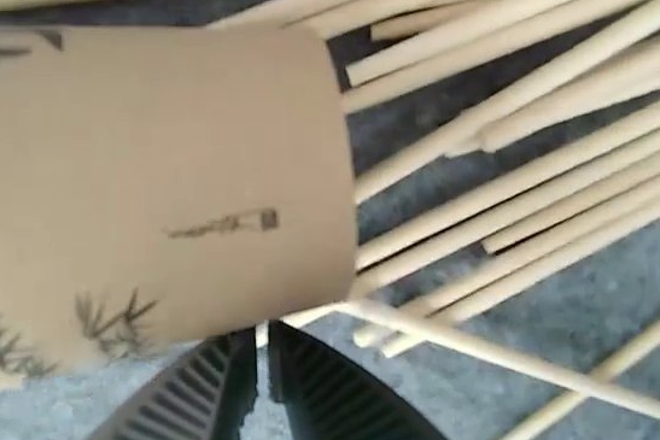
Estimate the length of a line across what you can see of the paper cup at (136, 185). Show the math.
Physical span: about 5.6 cm
Edges: (136, 28), (136, 350)
Apparent span = 350 - 28 = 322 px
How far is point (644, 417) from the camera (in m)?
0.183
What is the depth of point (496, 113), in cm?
13.5
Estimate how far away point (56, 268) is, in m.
0.084
